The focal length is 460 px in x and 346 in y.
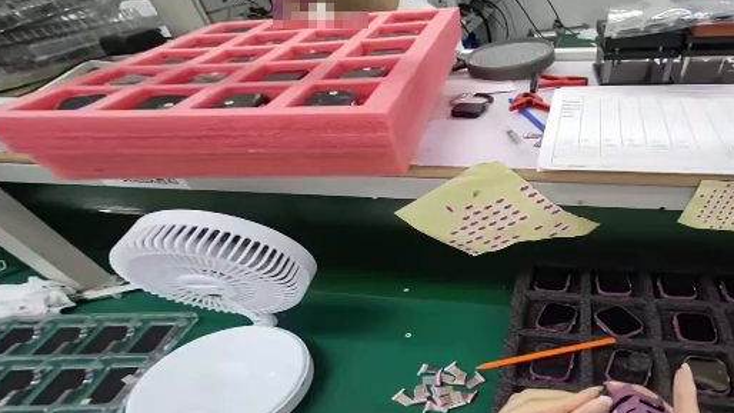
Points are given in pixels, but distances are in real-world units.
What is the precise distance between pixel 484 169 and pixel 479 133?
8.1cm

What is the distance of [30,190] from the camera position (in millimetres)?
1101

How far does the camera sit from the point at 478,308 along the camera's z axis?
53.2 centimetres

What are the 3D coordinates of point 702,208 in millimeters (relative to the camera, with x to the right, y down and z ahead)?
(267, -2, 315)

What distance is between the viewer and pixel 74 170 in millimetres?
471

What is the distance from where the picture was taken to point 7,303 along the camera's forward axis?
26.87 inches

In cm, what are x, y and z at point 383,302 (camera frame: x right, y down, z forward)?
(2.0, 16.1, 58.4)

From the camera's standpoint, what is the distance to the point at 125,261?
46.1cm

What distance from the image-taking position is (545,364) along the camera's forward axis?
1.276 feet

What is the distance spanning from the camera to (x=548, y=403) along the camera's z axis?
0.24 metres

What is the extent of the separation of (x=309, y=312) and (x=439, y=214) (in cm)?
26.4

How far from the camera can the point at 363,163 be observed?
38.2 centimetres

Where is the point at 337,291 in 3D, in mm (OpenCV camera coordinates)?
(-38, 155, 649)

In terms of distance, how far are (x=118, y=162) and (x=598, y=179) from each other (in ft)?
1.26

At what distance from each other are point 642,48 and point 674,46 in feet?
0.11

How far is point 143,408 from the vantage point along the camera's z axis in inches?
18.30
